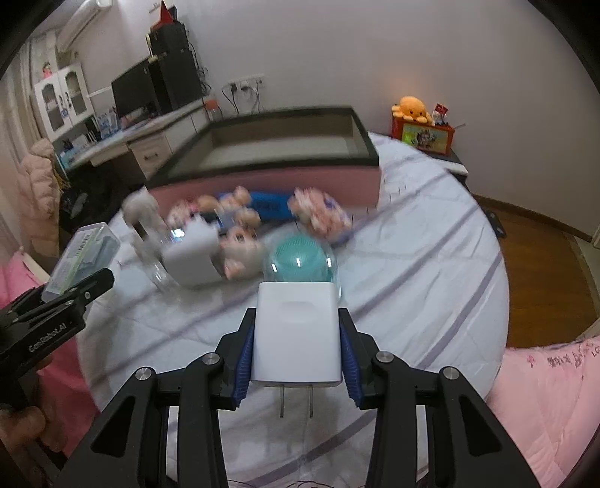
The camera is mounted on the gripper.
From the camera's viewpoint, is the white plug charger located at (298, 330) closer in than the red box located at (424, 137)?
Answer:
yep
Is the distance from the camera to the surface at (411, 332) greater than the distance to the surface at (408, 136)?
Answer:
nope
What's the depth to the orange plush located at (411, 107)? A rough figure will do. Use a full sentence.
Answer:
Seen from the camera, the orange plush located at (411, 107) lies at a depth of 838 mm.
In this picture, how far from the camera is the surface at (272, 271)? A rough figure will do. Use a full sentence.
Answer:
Seen from the camera, the surface at (272, 271) lies at a depth of 175 mm.
